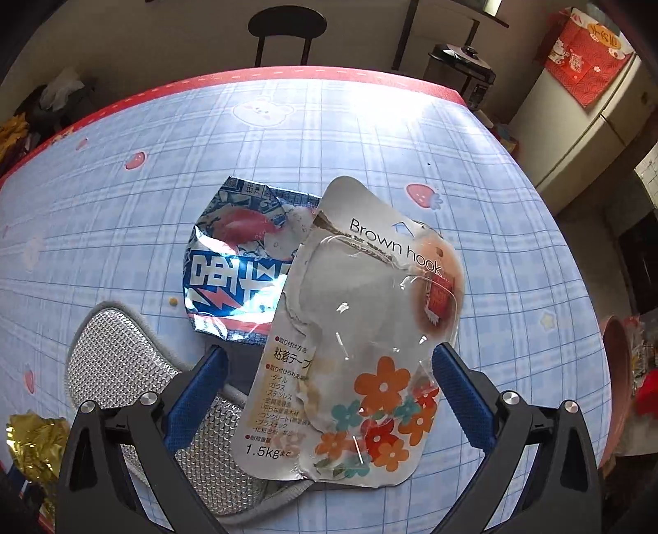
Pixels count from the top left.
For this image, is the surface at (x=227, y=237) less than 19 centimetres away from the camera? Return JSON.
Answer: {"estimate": true}
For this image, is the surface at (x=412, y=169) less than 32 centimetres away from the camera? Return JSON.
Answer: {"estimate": true}
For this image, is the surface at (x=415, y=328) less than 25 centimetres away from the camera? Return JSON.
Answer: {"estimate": true}
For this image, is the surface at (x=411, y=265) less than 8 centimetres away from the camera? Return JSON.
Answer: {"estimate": false}
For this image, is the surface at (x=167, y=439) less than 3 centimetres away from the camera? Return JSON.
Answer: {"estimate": false}
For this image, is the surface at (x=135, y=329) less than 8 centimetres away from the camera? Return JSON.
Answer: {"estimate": false}
